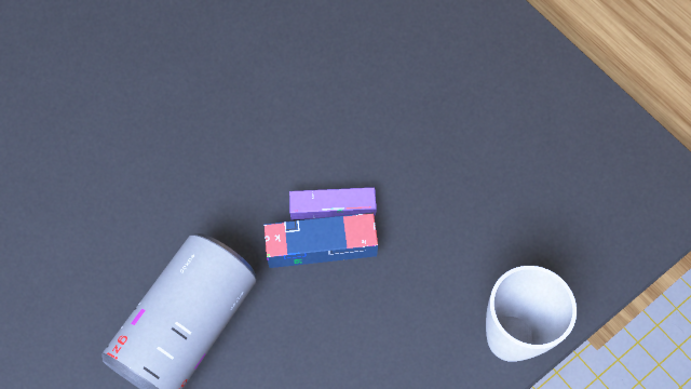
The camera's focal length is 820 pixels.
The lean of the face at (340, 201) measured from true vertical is 90 degrees.
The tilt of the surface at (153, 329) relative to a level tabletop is 3 degrees.
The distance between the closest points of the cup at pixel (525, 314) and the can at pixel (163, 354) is 7.3 in.
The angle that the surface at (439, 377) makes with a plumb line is 90 degrees.
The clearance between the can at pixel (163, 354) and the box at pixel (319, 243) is 0.7 in.
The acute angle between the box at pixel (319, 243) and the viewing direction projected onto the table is 82 degrees.
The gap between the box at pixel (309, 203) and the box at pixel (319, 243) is 0.3 in.
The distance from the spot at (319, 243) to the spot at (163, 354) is 6.2 in.
